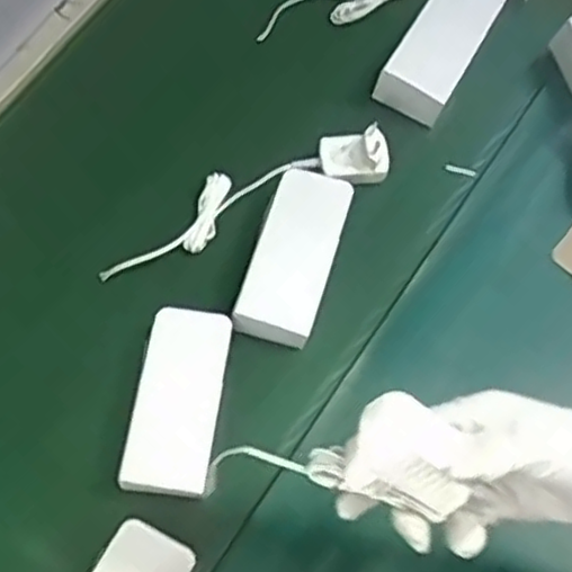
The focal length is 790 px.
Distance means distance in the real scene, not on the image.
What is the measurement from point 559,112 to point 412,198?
17.3 cm

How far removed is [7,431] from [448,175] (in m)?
0.453

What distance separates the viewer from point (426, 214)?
73.2cm

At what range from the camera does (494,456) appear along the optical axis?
37.0 centimetres

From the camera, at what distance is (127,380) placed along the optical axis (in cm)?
64.8

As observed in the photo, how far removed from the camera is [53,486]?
0.619 metres

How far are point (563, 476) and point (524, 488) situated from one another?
0.027 m

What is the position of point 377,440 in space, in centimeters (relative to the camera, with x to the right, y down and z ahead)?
(4.4, 7.5, 37.2)

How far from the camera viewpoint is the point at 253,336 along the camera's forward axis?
0.653m

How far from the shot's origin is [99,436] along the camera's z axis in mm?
633

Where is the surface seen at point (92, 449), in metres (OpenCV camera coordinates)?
(-0.156, 0.133, 0.629)

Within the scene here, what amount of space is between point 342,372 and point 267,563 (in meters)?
0.172

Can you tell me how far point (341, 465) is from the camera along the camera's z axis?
394 mm

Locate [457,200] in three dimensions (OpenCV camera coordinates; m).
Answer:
(0.160, -0.077, 0.746)

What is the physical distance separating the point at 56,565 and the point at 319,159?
0.410m

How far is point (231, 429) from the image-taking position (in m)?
0.620

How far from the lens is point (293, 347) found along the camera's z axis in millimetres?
655

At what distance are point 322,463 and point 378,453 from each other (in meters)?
0.041
